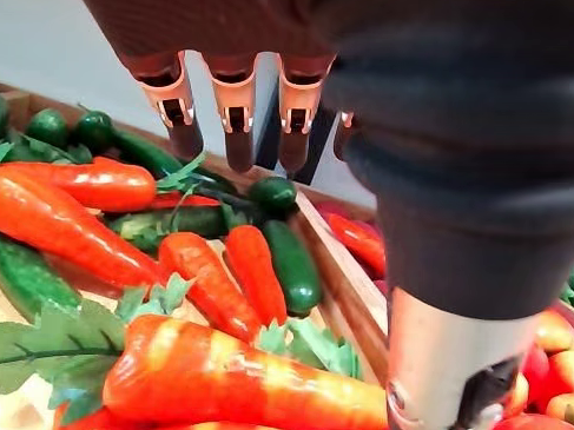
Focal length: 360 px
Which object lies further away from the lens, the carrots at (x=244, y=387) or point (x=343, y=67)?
The carrots at (x=244, y=387).
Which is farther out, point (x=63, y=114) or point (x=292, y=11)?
Point (x=63, y=114).
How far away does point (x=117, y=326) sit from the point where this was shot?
17.0cm.
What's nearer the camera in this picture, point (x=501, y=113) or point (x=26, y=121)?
Point (x=501, y=113).
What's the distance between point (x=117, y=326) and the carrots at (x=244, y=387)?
7.1cm.
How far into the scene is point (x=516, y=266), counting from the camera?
6.2cm.
